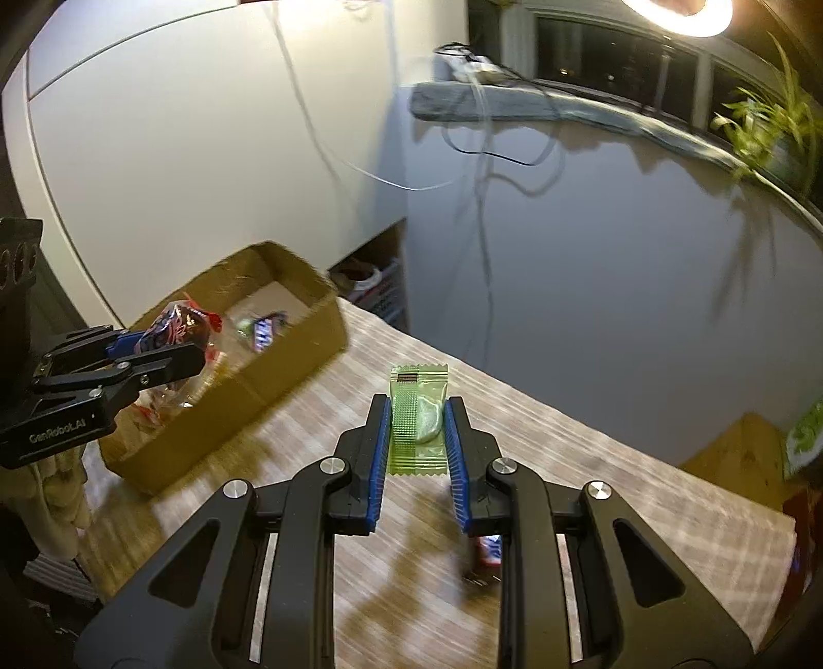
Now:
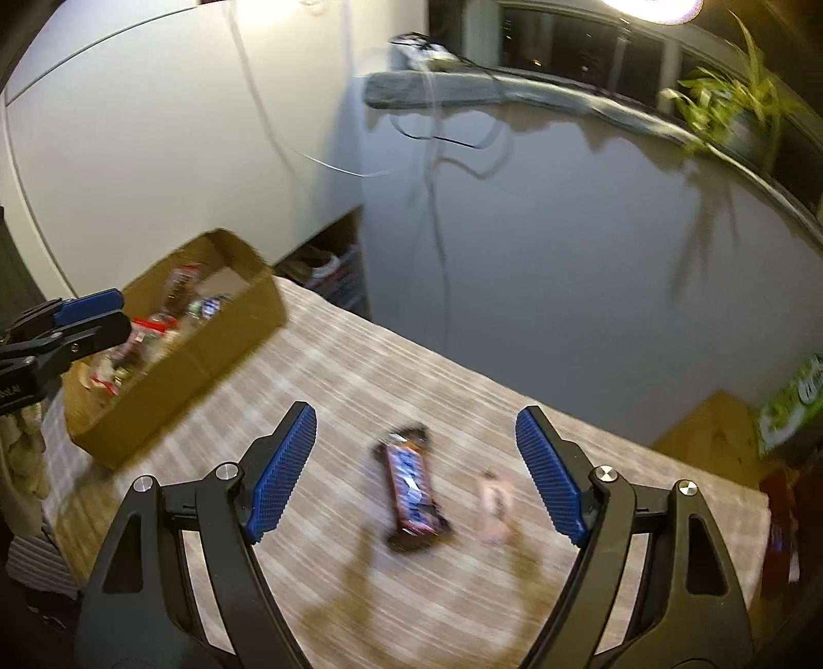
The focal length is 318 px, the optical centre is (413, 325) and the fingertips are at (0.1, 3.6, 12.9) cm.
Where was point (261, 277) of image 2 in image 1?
[325, 300]
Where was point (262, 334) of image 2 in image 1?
[322, 359]
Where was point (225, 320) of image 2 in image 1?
[285, 346]
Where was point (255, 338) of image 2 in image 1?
[315, 363]
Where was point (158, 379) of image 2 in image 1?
[208, 406]
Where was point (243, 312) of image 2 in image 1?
[304, 337]
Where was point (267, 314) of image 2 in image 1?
[328, 339]
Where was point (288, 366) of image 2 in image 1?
[351, 394]
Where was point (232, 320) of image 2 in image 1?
[292, 346]
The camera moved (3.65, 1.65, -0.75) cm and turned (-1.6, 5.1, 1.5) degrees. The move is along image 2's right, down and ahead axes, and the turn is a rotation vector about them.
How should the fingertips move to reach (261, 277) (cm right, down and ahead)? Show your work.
In image 1: (325, 300)
Lens distortion: too large to triangulate
Estimated depth ≈ 24.3 cm
Right of the camera ≈ -12.8 cm
Down from the camera ≈ -4.0 cm
From the fingertips = (right, down, depth) − fingertips = (-12.8, -4.0, 24.3) − (0.1, 3.6, 12.9) = (-12.9, -7.6, 11.4) cm
Between the fingers? no
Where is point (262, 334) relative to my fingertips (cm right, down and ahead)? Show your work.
In image 1: (322, 359)
Lens distortion: too large to triangulate
Estimated depth ≈ 27.2 cm
Right of the camera ≈ -14.1 cm
Down from the camera ≈ 0.9 cm
From the fingertips = (right, down, depth) − fingertips = (-14.1, 0.9, 27.2) − (0.1, 3.6, 12.9) = (-14.2, -2.7, 14.3) cm
Between the fingers? no
